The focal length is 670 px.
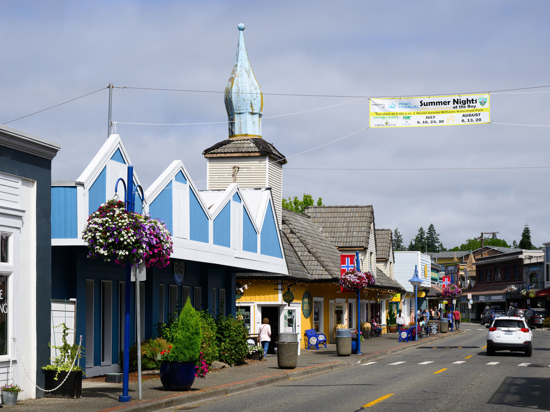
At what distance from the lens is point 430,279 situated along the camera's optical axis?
7511cm

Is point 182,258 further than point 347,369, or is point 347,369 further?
point 347,369

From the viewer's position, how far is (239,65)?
30.3m

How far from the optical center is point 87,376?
54.7 ft

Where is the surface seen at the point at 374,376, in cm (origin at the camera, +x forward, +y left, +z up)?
(1890, -279, -478)

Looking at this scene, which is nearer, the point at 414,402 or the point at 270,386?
the point at 414,402

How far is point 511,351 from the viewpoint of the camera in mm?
28162

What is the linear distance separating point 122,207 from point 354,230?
2850 centimetres

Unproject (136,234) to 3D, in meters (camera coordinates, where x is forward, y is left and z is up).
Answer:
(12.58, 2.60, -0.53)

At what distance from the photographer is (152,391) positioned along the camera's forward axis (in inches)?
568

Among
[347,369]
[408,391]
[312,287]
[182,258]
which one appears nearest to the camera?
[408,391]

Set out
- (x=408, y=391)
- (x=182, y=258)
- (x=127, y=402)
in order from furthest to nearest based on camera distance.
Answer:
(x=182, y=258)
(x=408, y=391)
(x=127, y=402)

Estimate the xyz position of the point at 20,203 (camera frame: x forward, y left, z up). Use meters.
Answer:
(13.22, 5.02, 0.05)

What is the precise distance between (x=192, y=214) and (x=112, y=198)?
14.7 feet

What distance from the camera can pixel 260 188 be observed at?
29.2 m

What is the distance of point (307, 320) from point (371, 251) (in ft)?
38.0

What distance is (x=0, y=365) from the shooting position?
12.4m

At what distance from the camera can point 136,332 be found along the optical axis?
19258mm

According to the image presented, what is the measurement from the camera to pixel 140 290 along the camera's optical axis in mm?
19759

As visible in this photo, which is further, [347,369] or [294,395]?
[347,369]

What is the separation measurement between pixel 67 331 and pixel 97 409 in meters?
3.12

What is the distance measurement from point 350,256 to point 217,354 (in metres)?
12.5

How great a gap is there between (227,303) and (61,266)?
34.4ft
